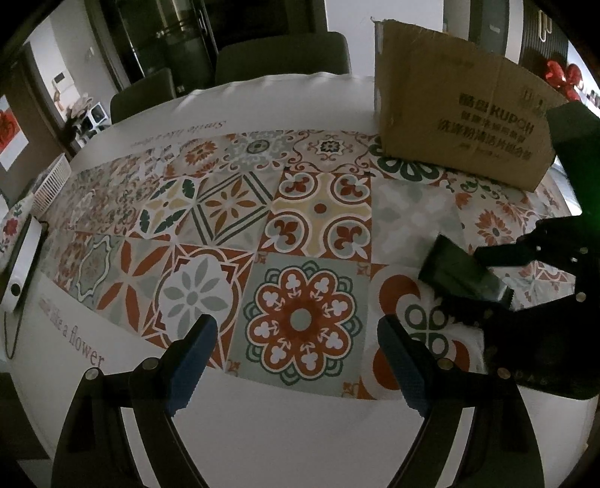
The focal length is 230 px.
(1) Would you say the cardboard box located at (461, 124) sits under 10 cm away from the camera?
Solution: No
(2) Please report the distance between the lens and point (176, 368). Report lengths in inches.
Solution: The depth is 2.7 in.
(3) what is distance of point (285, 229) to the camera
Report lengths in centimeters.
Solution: Maybe 19.3 cm.
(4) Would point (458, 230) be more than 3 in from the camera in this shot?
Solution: Yes
